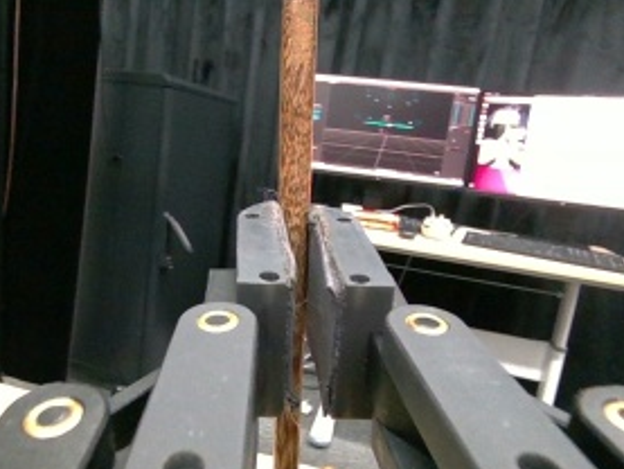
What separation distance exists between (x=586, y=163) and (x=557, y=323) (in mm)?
544

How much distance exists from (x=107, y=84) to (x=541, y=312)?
175.0 cm

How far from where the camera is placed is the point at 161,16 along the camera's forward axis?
2092 mm

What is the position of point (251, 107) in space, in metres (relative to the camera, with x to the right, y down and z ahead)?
(-0.266, -0.548, 2.088)

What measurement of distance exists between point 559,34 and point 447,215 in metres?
0.751

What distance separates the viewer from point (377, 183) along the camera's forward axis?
1929mm

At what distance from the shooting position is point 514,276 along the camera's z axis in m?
1.902

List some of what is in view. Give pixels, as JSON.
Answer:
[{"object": "dark chopstick", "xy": [296, 118]}]

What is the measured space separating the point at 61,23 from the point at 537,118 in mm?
1481

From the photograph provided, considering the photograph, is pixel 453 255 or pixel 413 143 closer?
pixel 453 255

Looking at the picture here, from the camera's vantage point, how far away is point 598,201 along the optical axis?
1651 millimetres

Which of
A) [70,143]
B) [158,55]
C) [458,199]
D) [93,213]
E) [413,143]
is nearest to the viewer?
[70,143]

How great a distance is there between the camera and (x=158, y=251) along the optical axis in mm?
1571

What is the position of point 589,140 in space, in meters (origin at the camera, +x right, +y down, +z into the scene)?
(0.859, -0.294, 1.638)

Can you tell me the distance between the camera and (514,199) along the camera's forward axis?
174.8cm

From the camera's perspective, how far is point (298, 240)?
0.327 ft

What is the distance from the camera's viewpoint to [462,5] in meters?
1.894

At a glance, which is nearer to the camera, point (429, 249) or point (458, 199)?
point (429, 249)
